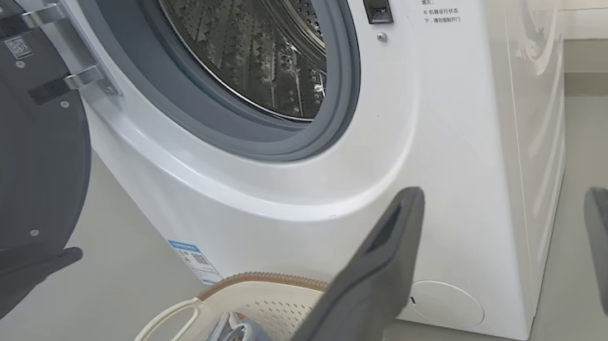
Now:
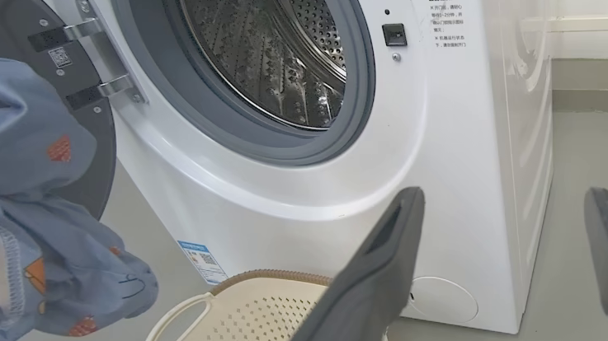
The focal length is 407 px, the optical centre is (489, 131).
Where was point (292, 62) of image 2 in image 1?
[285, 47]
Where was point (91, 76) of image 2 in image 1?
[57, 67]
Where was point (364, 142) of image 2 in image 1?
[353, 134]
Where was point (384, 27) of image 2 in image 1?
[366, 1]
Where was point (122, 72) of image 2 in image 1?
[91, 62]
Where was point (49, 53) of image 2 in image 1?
[6, 44]
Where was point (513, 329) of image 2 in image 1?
[523, 335]
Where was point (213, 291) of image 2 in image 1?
[200, 296]
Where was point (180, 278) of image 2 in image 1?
[173, 280]
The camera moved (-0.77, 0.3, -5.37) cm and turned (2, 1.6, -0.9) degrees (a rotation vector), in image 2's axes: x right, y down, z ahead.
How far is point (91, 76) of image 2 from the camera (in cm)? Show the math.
Match in image 1: (57, 67)
Lens distortion: too large to triangulate
Estimated depth ≈ 44.5 cm
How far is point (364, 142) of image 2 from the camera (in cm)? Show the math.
Match in image 1: (353, 134)
Lens distortion: small
Without the rotation = (353, 134) rotated by (-2, -1.6, 0.9) degrees = (340, 146)
Disparity in x = 340 − 364 = -24 px
Pixels from centre = 340 − 489 = -149 px
Depth = (focal length × move right − pixels from centre × move ahead) / disparity = (407 × (-0.77) − (-149) × (-5.37)) / (-24) = (-313.39 − 800.13) / (-24) = -1113.52 / (-24) = 46.4 cm
